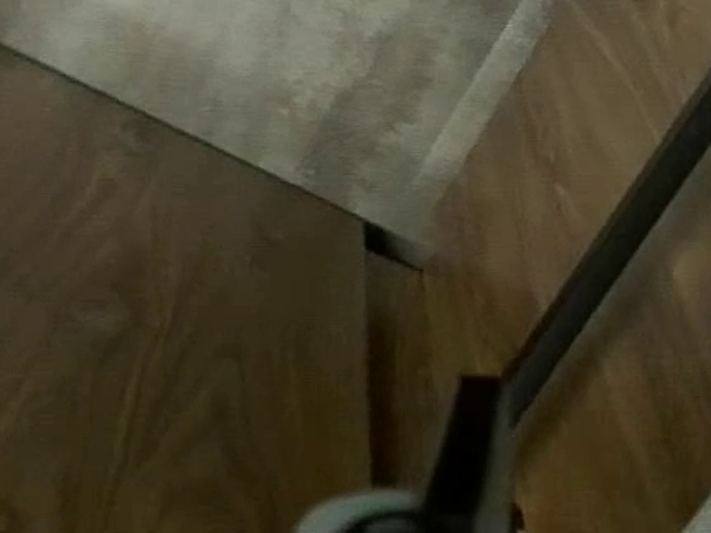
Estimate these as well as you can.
1. Which lies at a shorter distance from the camera: the spot at (x=467, y=0) or the spot near (x=678, y=160)?
the spot near (x=678, y=160)
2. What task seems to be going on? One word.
Unclear
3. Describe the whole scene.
The dim, slightly blurry photo shows brown wood-grain surfaces with a pale, mottled grey surface at the top. A long dark bar runs diagonally down from the right edge. Near the bottom are a dark upright piece and part of a pale rounded object.
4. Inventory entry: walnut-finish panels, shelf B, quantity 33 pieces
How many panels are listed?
The entry lists 33 pieces.
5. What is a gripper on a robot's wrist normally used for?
It is normally used for grasping and moving objects.
6. Am I right that the spot at (x=258, y=149) is closer to the camera than the spot at (x=688, y=391), or not? Write 1 for yes and 0 for no.
0
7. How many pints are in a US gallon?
Eight pints
